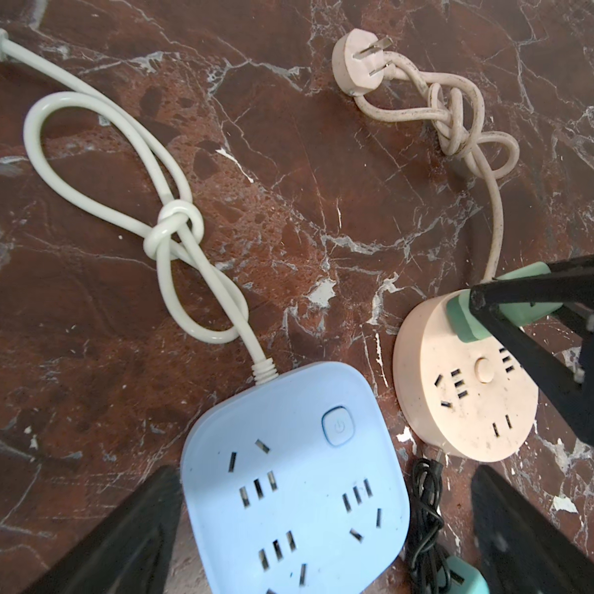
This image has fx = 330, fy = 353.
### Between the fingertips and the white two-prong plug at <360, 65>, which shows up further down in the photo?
The fingertips

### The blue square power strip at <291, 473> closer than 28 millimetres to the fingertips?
No

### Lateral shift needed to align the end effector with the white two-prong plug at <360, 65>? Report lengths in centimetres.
2.6 centimetres to the right

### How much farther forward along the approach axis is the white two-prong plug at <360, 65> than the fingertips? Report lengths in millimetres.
~206 millimetres

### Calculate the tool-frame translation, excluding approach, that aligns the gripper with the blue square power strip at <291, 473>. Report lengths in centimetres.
1.5 centimetres to the left; 4.7 centimetres down

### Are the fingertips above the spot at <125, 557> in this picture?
Yes

